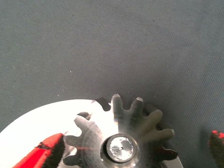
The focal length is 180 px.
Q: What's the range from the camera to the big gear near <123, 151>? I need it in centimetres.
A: 8.0 cm
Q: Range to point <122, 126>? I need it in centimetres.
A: 7.9 cm
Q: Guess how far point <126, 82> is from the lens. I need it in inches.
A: 4.6 in
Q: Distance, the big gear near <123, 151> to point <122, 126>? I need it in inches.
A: 0.5 in
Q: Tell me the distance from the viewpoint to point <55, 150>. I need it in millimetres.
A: 83 mm
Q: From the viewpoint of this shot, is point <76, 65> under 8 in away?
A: yes
